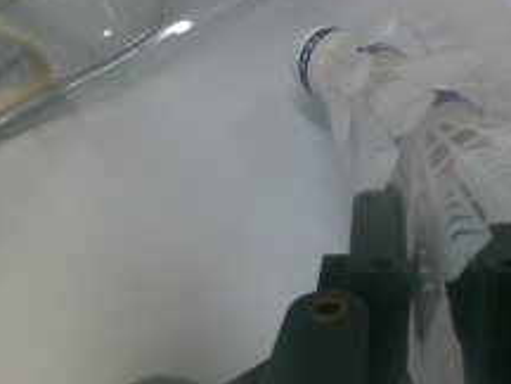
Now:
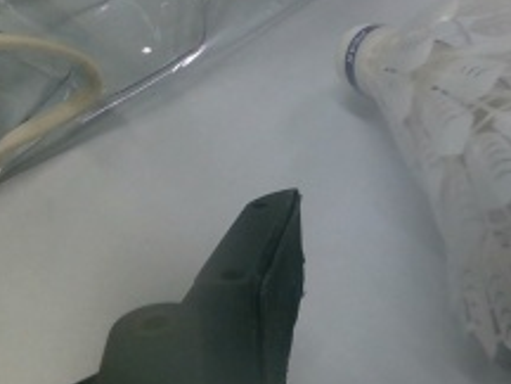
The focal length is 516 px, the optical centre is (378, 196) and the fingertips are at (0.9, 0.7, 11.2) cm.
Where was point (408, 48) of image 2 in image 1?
[348, 67]
